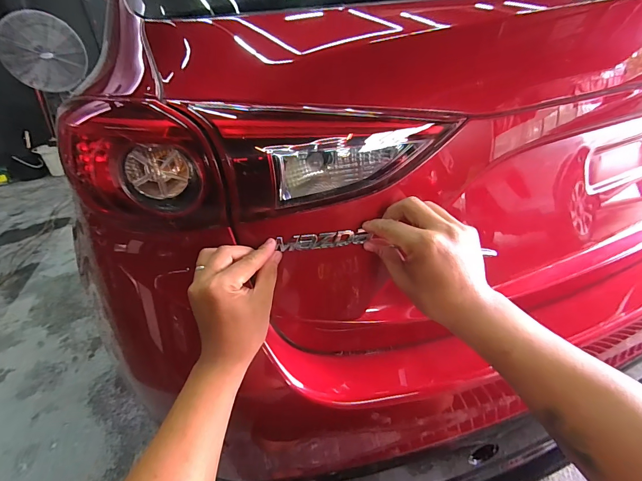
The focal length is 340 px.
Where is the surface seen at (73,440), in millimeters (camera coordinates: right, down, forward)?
(-806, 652, 1092)

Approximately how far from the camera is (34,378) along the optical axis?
1354 mm

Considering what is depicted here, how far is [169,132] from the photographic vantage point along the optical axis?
366 mm

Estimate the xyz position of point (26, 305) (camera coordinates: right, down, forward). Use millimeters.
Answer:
(-1613, 358, 1837)

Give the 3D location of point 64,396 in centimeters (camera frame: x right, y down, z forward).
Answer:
(-95.8, 58.4, 125.4)

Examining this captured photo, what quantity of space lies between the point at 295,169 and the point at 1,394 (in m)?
1.635

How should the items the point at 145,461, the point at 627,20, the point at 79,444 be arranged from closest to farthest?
the point at 145,461 → the point at 627,20 → the point at 79,444

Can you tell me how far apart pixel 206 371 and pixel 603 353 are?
61.3 cm

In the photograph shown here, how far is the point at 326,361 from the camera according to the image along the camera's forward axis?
463 millimetres

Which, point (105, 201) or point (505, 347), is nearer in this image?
point (505, 347)

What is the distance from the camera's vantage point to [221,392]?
32.1 cm

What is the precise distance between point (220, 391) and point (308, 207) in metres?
0.213

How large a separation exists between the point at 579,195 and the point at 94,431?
186.6 centimetres

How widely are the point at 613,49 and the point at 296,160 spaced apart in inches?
27.99

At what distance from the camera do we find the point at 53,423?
1.147 meters

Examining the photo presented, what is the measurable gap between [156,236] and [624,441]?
2.043 feet

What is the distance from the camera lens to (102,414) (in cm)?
116.5

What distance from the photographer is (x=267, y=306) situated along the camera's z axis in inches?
14.37

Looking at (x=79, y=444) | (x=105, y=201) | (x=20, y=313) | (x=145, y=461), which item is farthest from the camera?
(x=20, y=313)

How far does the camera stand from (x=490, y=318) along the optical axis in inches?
11.94

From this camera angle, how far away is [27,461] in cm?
104.1

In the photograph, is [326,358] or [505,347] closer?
[505,347]

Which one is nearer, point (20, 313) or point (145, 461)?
point (145, 461)
